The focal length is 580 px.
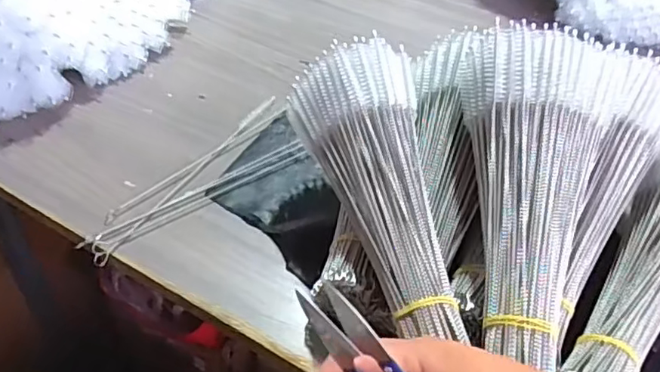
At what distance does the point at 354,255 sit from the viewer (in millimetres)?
378

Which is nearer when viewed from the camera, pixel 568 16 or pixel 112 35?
pixel 112 35

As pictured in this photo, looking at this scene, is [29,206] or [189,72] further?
[189,72]

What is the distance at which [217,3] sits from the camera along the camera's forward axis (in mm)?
709

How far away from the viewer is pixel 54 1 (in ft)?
1.585

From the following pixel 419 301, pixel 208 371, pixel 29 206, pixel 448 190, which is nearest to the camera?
pixel 419 301

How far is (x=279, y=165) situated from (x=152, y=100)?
158 mm

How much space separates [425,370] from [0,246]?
2.104 ft

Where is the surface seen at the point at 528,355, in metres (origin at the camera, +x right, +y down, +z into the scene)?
(0.105, 0.090, 0.308)

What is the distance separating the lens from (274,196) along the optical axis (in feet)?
1.551

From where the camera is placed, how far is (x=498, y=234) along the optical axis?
0.344 metres

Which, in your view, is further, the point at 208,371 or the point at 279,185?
the point at 208,371

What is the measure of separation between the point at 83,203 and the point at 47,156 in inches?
3.02

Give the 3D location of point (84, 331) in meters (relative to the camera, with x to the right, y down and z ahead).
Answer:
(-0.350, 0.207, 0.828)

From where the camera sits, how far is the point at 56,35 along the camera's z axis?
1.633ft

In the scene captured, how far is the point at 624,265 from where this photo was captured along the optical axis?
0.387m

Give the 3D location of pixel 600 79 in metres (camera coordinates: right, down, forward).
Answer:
(0.175, -0.068, 0.375)

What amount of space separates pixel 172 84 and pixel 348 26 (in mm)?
228

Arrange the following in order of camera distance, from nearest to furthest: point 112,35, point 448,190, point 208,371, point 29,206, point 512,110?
point 512,110, point 448,190, point 29,206, point 112,35, point 208,371

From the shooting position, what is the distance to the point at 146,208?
459 millimetres

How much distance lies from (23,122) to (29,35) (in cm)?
7.9

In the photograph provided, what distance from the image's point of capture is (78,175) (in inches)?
18.96

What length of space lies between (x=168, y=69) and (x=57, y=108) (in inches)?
4.71
